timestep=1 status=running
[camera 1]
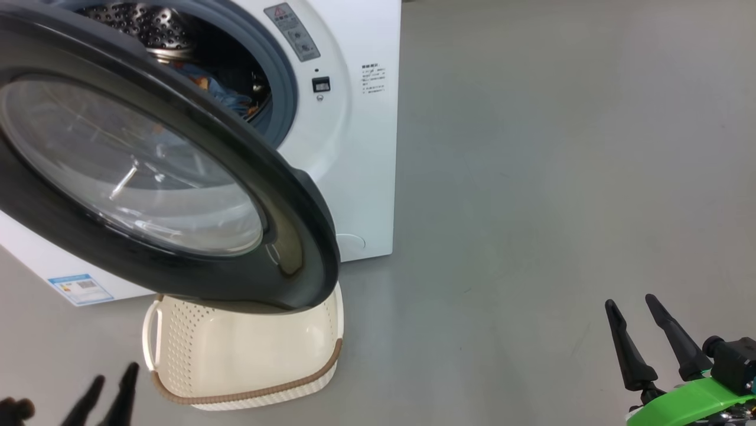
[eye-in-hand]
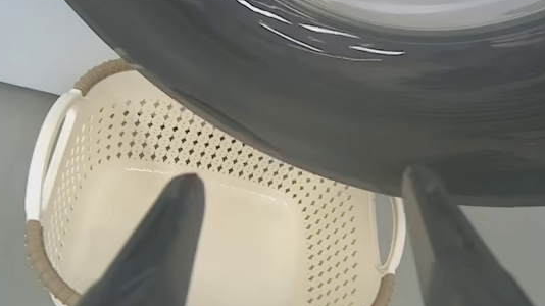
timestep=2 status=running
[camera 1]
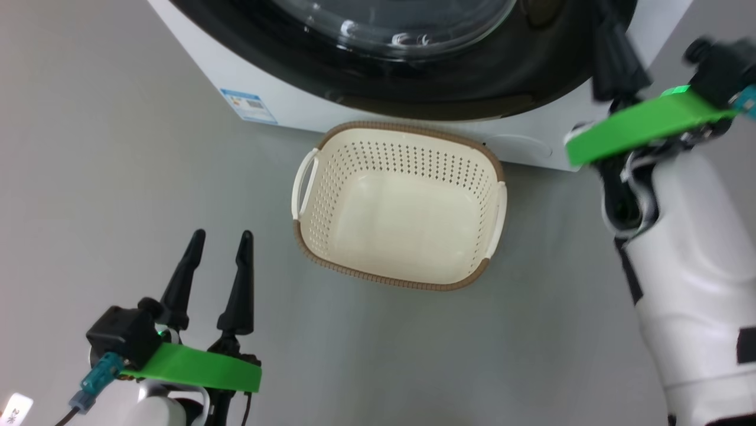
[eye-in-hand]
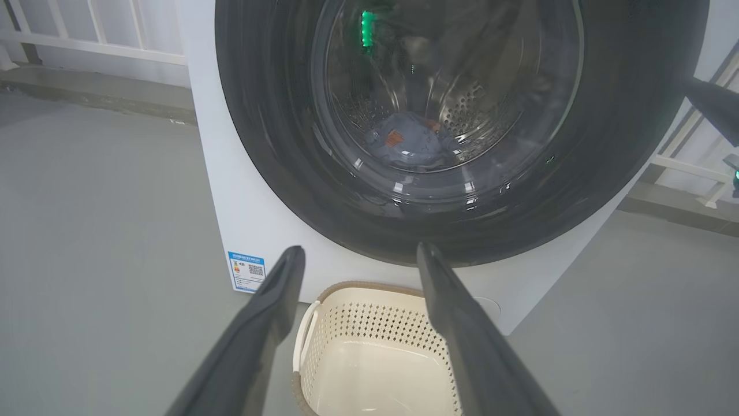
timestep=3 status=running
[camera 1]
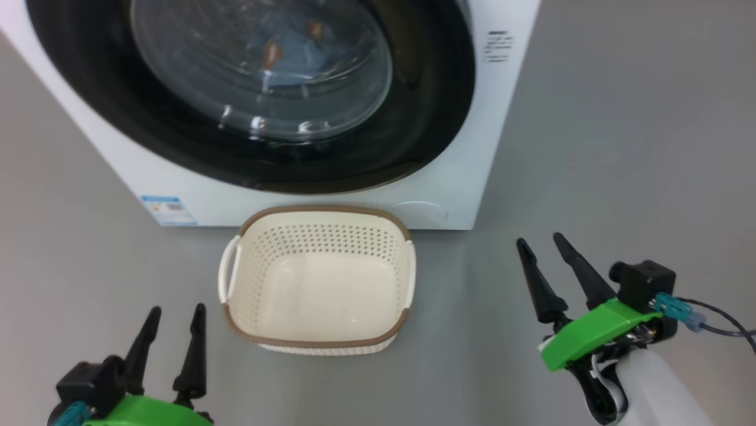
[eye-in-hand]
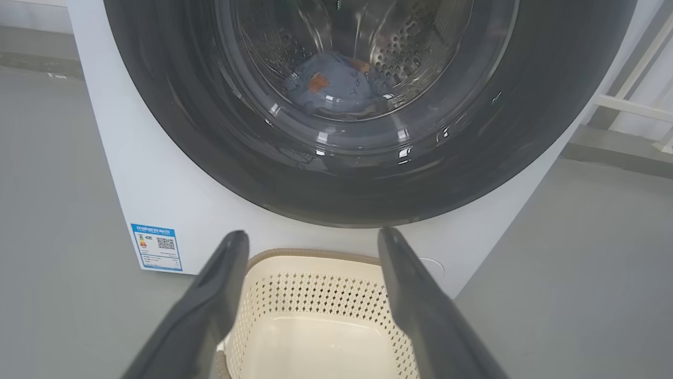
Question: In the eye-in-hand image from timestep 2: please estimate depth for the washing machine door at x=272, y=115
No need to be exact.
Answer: Looks like 32 cm.

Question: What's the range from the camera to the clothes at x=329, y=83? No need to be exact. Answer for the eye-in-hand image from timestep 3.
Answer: I'd estimate 45 cm.

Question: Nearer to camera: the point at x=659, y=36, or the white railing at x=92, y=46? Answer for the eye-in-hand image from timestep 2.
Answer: The closer one is the point at x=659, y=36.

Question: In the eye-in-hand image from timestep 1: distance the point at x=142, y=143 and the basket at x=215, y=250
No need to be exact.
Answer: Somewhere around 13 cm.

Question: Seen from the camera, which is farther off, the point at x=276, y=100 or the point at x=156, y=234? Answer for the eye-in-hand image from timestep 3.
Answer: the point at x=156, y=234

